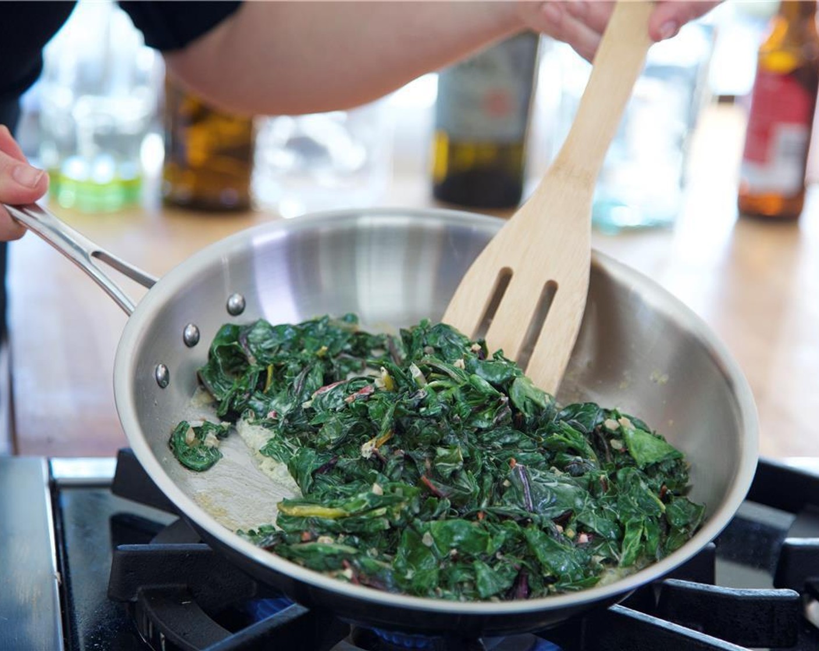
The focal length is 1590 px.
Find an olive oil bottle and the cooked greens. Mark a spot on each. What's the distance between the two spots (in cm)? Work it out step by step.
Olive oil bottle: at (485, 125), depth ≈ 114.3 cm
Cooked greens: at (441, 462), depth ≈ 72.8 cm
Offset in the image plane ≈ 21.0 cm
Depth offset = 114.3 - 72.8 = 41.5 cm
Total distance = √(offset in the image plane² + depth offset²) = √(21.0² + 41.5²) = 46.5 cm
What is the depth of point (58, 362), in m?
0.932
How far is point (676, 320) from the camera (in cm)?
80.9
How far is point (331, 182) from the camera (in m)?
1.224
